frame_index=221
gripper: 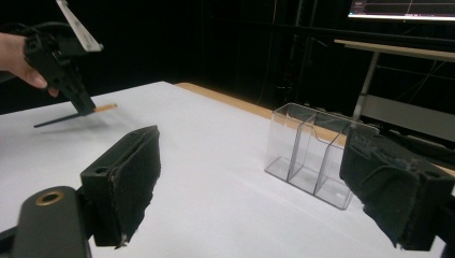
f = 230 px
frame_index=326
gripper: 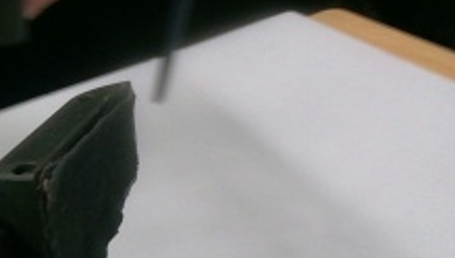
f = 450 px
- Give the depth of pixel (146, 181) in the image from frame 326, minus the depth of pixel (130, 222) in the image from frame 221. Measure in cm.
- 34.9 cm
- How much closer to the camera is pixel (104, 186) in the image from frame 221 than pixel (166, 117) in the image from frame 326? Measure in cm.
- 43.6 cm
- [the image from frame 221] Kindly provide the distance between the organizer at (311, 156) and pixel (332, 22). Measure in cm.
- 190.0 cm
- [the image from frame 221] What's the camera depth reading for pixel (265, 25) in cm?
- 124.5 cm
